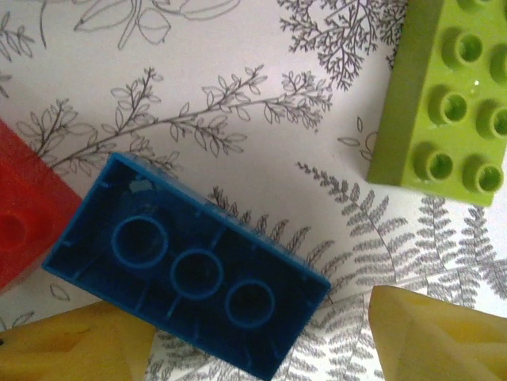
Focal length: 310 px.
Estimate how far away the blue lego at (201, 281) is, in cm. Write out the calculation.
Physical size ≈ 6.2 cm
Endpoints: (81, 206), (295, 340)
Size in the image = √((295 - 81)² + (340 - 206)²) = 252 px
Distance from the camera = focal length × physical size / size in the image = 310 × 6.2 / 252 = 7.6 cm
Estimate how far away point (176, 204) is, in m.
0.09
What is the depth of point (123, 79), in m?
0.09
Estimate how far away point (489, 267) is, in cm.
11.6
